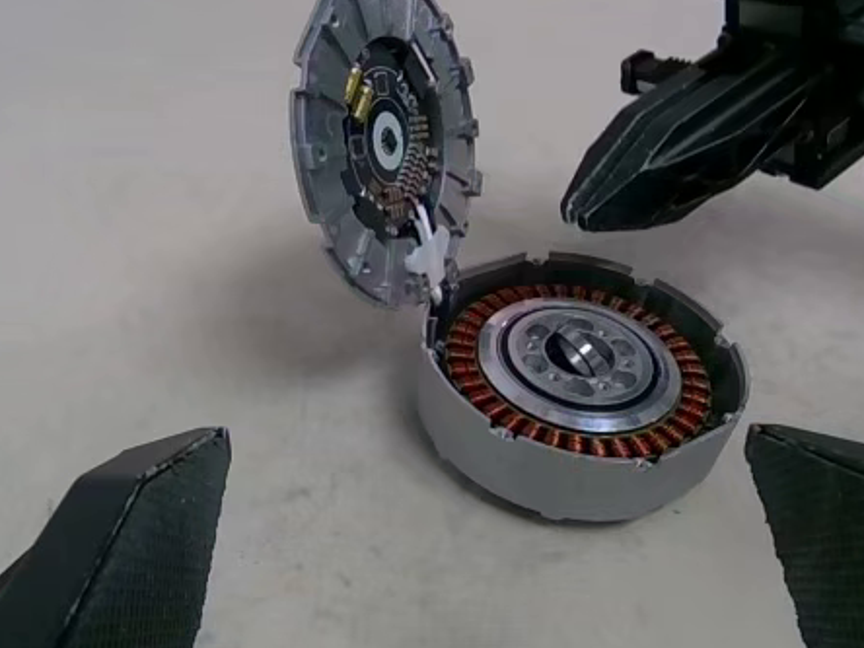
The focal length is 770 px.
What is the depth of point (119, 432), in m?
0.21
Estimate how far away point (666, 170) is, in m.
0.18
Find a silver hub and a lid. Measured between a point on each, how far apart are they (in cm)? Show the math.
Silver hub: at (569, 360), depth ≈ 20.9 cm
Lid: at (384, 127), depth ≈ 19.6 cm
Offset across the image ≈ 7.8 cm
Depth offset = 20.9 − 19.6 = 1.3 cm
Distance = √(offset across the image² + depth offset²) = √(7.8² + 1.3²) = 7.9 cm
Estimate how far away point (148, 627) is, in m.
0.07
